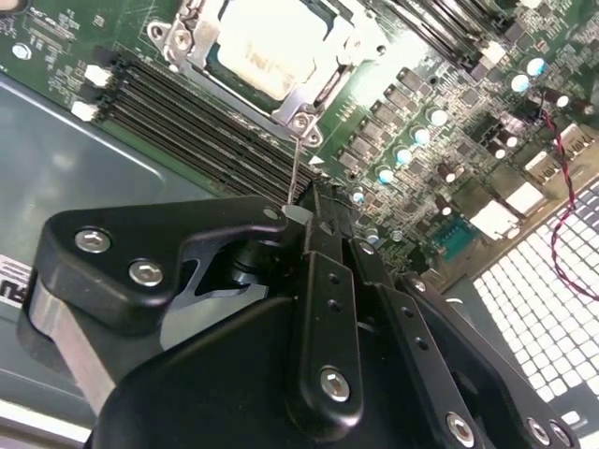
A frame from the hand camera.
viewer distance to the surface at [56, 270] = 6.5 centimetres
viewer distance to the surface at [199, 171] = 21.5 centimetres
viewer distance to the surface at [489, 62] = 16.8 centimetres
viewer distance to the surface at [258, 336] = 7.3 centimetres
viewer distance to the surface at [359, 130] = 20.3 centimetres
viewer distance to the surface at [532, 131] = 20.2 centimetres
